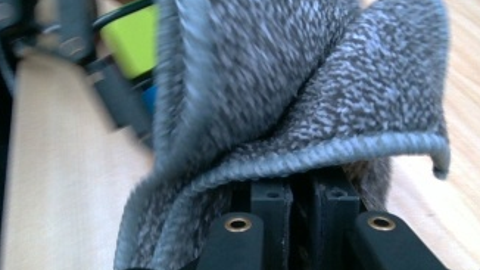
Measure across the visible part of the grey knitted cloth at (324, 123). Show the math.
True size ≈ 7.9 cm
Edge pixels: (153, 123), (443, 123)
Apparent size = 443 - 153 = 290 px
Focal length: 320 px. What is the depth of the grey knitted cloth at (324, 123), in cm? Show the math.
Distance from the camera = focal length * true size / apparent size = 320 * 7.9 / 290 = 8.7 cm
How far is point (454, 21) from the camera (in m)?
0.320
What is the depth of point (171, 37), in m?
0.076
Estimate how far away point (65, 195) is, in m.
0.190
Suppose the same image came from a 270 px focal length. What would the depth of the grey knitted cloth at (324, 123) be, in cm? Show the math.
Distance from the camera = focal length * true size / apparent size = 270 * 7.9 / 290 = 7.4 cm
